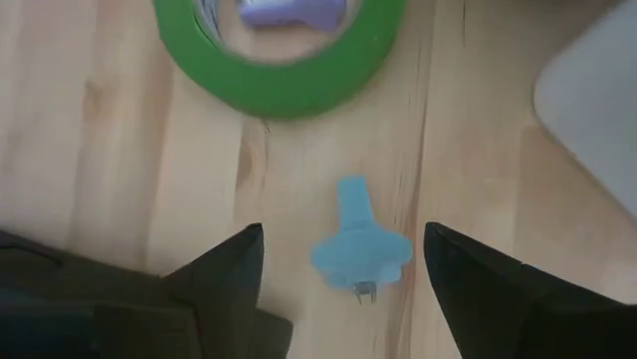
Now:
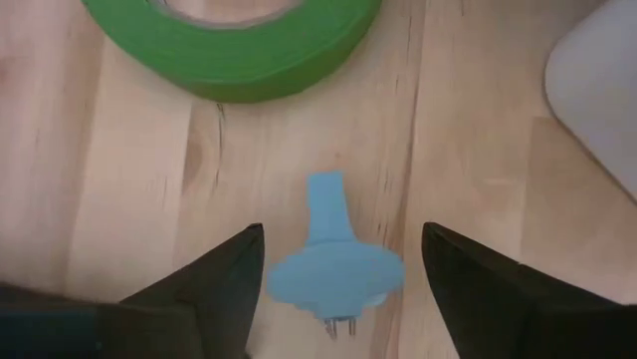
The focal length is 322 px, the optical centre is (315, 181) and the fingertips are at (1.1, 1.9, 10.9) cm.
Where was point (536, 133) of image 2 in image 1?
[526, 140]
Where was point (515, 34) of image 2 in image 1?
[508, 58]
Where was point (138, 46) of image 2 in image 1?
[208, 78]
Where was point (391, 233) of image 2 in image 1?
[405, 225]
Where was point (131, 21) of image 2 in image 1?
[202, 59]
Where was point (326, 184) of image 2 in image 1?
[353, 184]
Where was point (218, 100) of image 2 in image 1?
[263, 117]
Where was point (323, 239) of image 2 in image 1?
[351, 227]
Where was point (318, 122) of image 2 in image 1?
[344, 133]
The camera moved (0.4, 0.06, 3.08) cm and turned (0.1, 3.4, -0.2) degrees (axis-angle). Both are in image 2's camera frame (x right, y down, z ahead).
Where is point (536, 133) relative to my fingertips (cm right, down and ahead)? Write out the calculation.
Same point in image 1: (526, 140)
Lens distortion: small
Corrected for the turn = (526, 140) rotated by (-0.1, -3.4, 0.2) degrees = (500, 143)
Shift in x = 500 − 536 = -36 px
Pixels from centre = 500 − 315 = 185 px
Depth = (focal length × move right − pixels from centre × move ahead) ÷ shift = (322 × 0.4 − 185 × 3.08) ÷ (-36) = (128.8 − 569.8) ÷ (-36) = -441 ÷ (-36) = 12.2 cm
Right of the camera ≈ 8.5 cm
Down from the camera ≈ -1.9 cm
From the fingertips = (right, down, depth) − fingertips = (8.5, -1.9, 12.2) − (1.1, 1.9, 10.9) = (7.4, -3.8, 1.3) cm
Would the fingertips close on that exact spot? no
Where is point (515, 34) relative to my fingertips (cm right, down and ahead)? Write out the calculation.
Same point in image 1: (508, 58)
Lens distortion: small
Corrected for the turn = (508, 58) rotated by (-0.1, -3.4, 0.2) degrees = (483, 63)
Shift in x = 483 − 515 = -32 px
Pixels from centre = 483 − 315 = 168 px
Depth = (focal length × move right − pixels from centre × move ahead) ÷ shift = (322 × 0.4 − 168 × 3.08) ÷ (-32) = (128.8 − 517.44) ÷ (-32) = -388.64 ÷ (-32) = 12.1 cm
Right of the camera = (x − centre x) × depth ÷ focal length = (515 − 315) × 12.1 ÷ 322 = 7.5 cm
Down from the camera = (y − centre y) × depth ÷ focal length = (34 − 181) × 12.1 ÷ 322 = -5.5 cm
From the fingertips = (right, down, depth) − fingertips = (7.5, -5.5, 12.1) − (1.1, 1.9, 10.9) = (6.4, -7.4, 1.2) cm
Would the fingertips close on that exact spot? no
